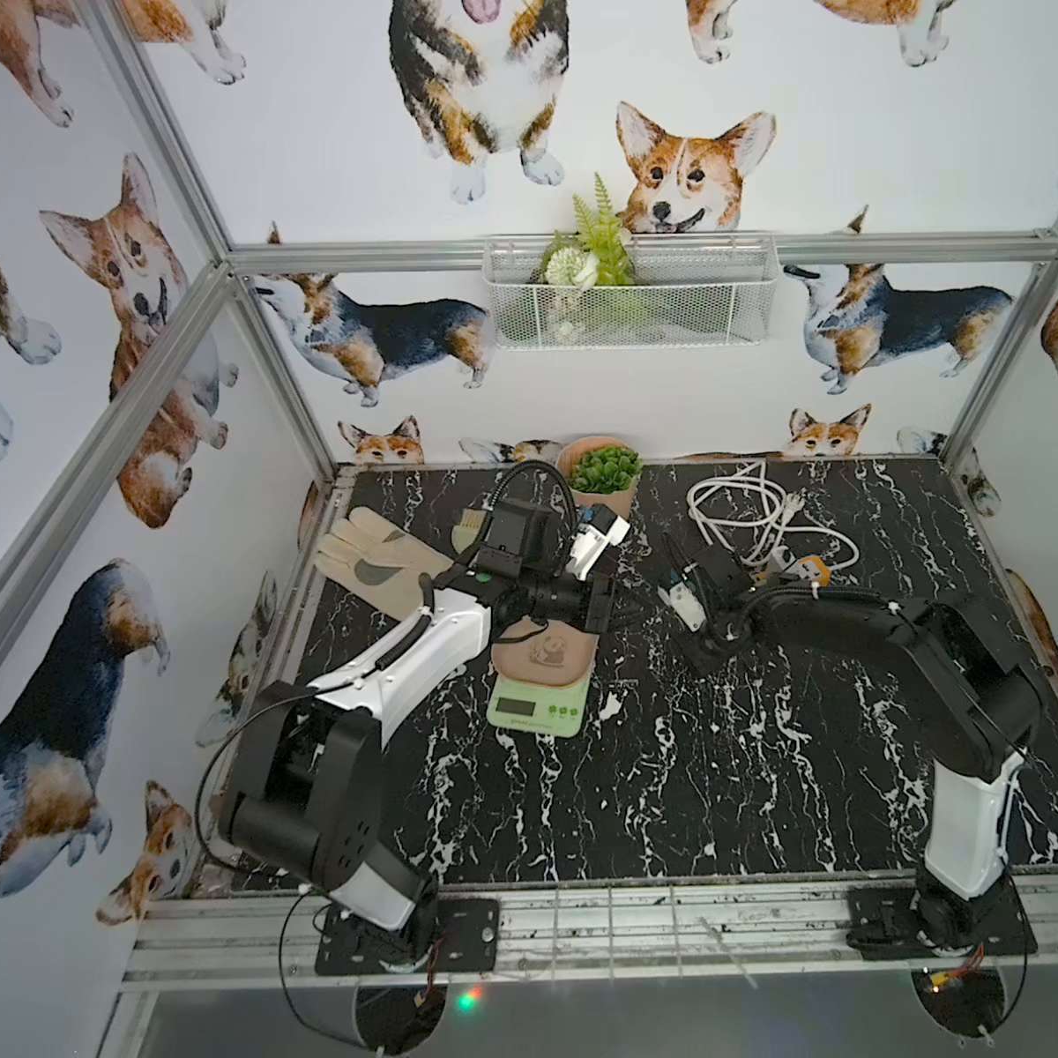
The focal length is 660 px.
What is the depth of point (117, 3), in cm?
71.7
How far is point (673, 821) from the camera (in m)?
0.836
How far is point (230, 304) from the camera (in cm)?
96.7
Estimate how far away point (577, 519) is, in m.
0.774
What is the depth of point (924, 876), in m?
0.679
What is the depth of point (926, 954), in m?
0.736
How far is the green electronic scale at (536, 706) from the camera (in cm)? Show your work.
Endpoints: (487, 704), (585, 708)
Actual size ≈ 13.9 cm
Size in pixels = √((585 − 487)² + (708 − 704)²) = 98 px
Depth = focal length × actual size / size in pixels = 660 × 13.9 / 98 = 93.6 cm
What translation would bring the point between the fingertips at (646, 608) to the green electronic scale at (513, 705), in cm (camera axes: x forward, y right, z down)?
9.9, -18.0, 14.8
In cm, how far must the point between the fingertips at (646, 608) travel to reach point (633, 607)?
2.0
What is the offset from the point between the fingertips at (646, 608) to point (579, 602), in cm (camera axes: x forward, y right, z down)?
-6.3, -7.9, -1.5
